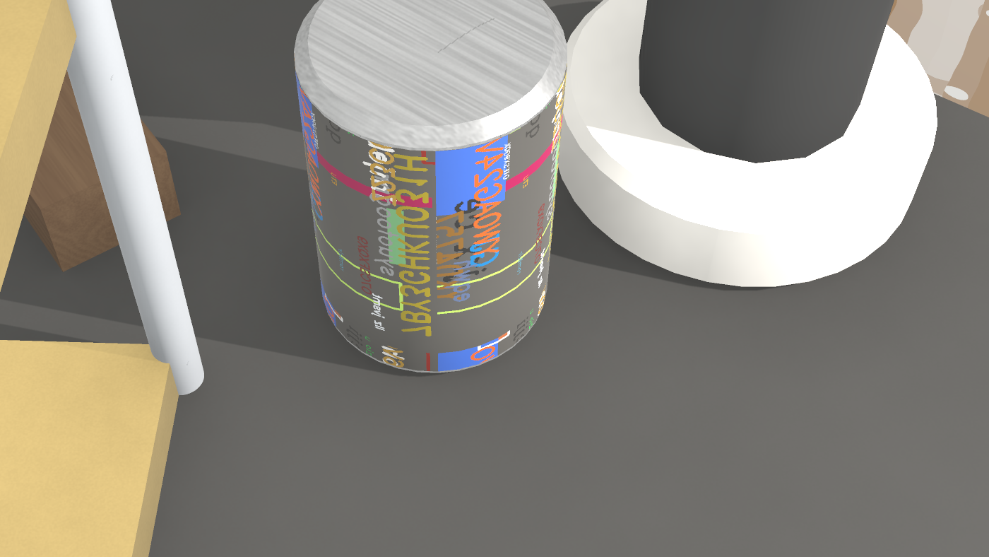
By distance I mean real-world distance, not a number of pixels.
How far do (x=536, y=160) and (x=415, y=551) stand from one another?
11.8 centimetres

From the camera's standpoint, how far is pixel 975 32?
670 millimetres

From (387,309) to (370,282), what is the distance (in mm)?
12

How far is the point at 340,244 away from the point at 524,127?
72mm

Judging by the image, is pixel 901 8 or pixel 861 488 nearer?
pixel 861 488

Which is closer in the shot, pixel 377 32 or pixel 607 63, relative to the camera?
pixel 377 32

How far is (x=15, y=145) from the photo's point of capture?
0.27 m

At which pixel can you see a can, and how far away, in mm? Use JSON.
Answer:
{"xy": [432, 171], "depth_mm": 358}

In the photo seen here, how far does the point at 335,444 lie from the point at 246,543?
0.04 m

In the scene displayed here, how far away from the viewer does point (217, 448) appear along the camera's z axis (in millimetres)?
418

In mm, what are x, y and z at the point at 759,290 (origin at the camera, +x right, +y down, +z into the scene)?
(88, 4, 460)

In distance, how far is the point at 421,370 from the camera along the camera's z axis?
430 millimetres

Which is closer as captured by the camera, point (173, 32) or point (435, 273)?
point (435, 273)

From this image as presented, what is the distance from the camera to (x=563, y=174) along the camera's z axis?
0.48 meters

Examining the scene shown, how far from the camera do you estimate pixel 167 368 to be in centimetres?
41.4

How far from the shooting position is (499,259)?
1.299 ft

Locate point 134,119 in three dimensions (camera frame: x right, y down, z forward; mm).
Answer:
(-89, -39, 340)

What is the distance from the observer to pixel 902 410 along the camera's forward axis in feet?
1.42
